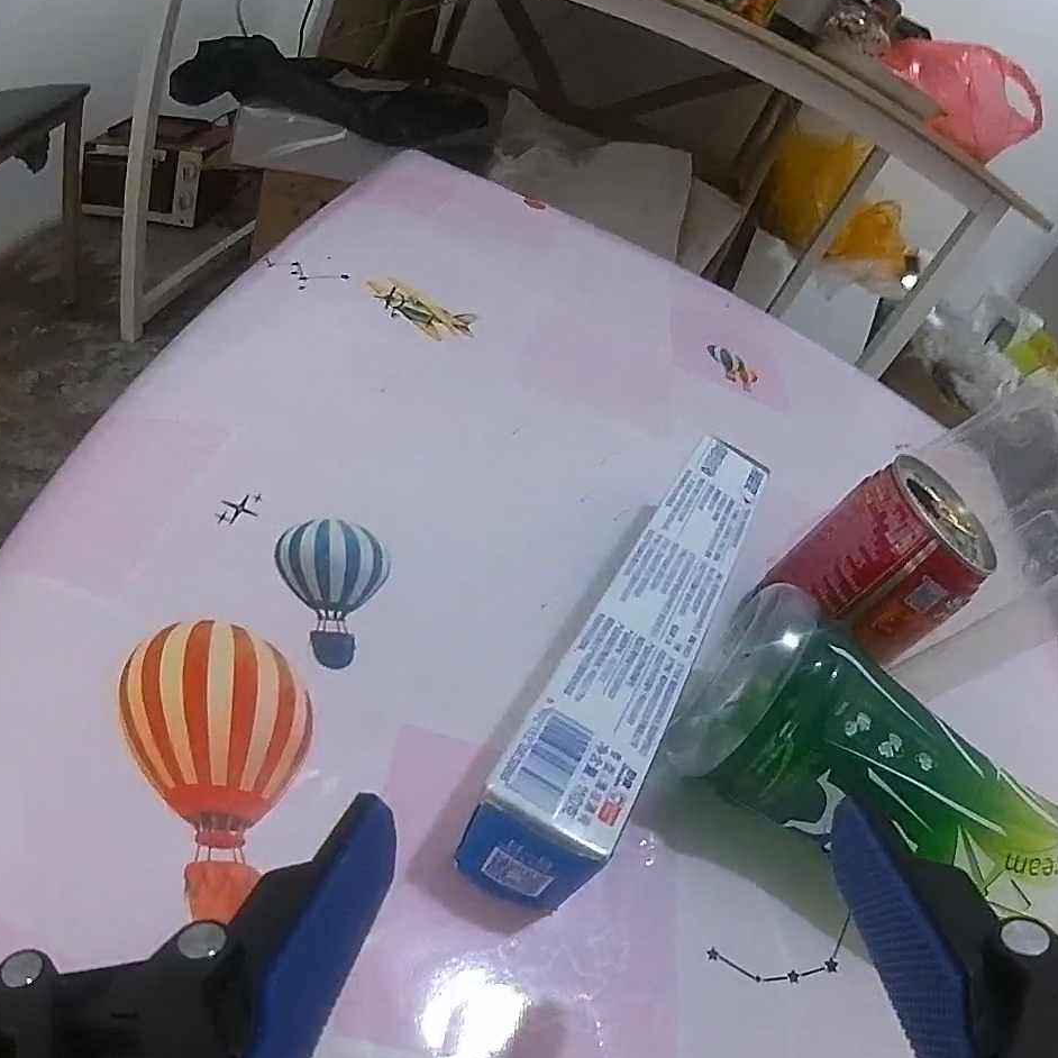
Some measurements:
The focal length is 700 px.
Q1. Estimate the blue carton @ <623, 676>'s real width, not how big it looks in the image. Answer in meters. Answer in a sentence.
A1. The breadth of the blue carton @ <623, 676> is about 0.035 m.

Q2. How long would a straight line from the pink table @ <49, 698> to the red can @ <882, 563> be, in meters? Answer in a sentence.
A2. A straight line from the pink table @ <49, 698> to the red can @ <882, 563> would be 0.287 m long.

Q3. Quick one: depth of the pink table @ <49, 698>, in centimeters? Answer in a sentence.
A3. The z-distance from the camera to the pink table @ <49, 698> is 15.5 cm.

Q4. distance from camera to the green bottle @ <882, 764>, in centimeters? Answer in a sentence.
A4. The green bottle @ <882, 764> sits 20.2 cm from the camera.

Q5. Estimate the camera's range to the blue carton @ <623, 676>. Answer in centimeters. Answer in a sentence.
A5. The distance from the camera to the blue carton @ <623, 676> is 19.7 cm.

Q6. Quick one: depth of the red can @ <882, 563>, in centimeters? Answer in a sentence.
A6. In camera coordinates, the red can @ <882, 563> has a depth of 24.7 cm.

